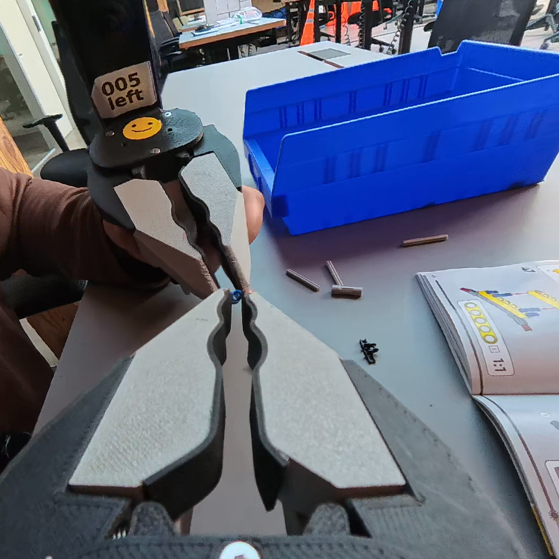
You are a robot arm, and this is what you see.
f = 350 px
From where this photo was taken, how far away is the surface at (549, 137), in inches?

approx. 14.8 in

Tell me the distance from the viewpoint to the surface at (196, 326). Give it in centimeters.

approx. 10.5 cm

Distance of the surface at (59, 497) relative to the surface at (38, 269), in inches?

approx. 15.2 in

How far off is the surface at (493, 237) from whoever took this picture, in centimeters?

approx. 34.4 cm

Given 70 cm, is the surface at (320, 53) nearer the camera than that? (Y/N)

N

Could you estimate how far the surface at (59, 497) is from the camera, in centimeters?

approx. 5.3 cm

